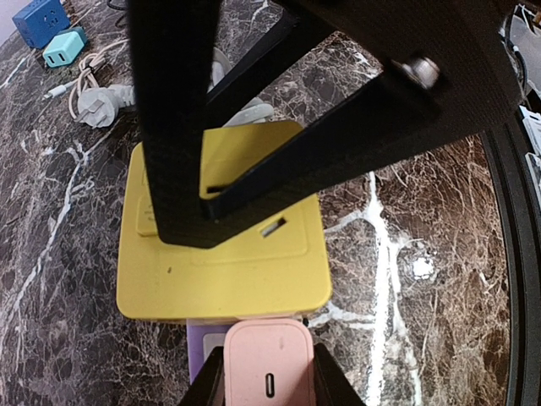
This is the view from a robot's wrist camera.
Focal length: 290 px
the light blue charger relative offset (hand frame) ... 0.225 m to the left, then 0.152 m up, then 0.227 m forward.
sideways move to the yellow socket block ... 0.001 m to the left.
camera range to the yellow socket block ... 0.072 m.
